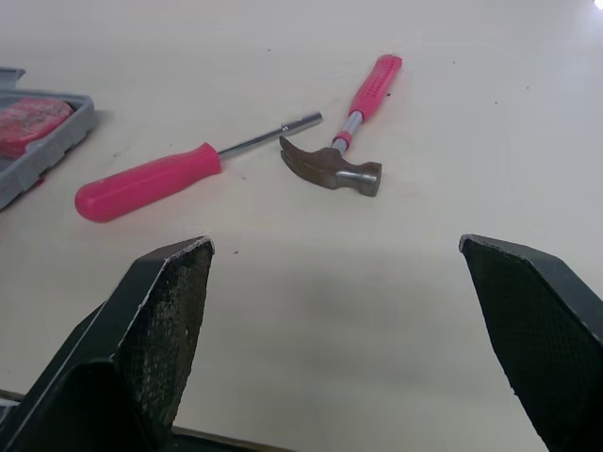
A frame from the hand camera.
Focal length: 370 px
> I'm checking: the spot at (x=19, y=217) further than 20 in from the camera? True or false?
false
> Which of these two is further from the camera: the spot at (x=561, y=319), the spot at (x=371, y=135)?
The spot at (x=371, y=135) lies farther out.
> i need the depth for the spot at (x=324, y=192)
Estimated at 9 in.
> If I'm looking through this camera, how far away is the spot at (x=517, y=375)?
That's 3 in.
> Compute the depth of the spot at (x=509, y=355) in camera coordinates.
It's about 3 in away.
